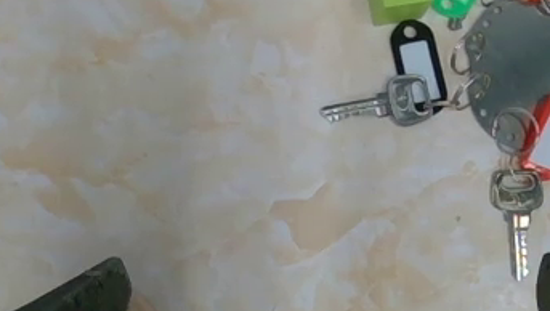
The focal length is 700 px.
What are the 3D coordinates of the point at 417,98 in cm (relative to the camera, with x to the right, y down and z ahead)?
(7.0, -2.8, 33.5)

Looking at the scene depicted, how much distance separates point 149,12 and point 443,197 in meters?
0.165

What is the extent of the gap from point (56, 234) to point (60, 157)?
0.035 m

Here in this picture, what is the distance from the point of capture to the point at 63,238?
31.7 centimetres

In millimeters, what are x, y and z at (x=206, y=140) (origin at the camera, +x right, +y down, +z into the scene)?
(-31, -7, 327)

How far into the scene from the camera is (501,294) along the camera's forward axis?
0.320m

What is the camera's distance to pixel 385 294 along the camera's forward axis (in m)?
0.318

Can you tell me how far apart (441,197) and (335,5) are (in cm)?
10.7

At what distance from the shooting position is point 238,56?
335 mm

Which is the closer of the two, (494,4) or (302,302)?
(302,302)

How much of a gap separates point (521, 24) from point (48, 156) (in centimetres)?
23.7

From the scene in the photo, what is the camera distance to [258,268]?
318 mm

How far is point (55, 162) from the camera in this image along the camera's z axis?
32.2 cm

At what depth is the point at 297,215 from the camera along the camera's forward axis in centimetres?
32.3

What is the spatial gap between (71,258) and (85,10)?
0.116 m

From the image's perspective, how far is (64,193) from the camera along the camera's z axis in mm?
320

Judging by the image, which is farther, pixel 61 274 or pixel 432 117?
pixel 432 117

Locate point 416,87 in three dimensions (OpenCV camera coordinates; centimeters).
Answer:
(6.9, -3.3, 33.5)

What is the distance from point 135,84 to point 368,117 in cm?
11.0

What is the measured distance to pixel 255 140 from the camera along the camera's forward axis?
0.328m
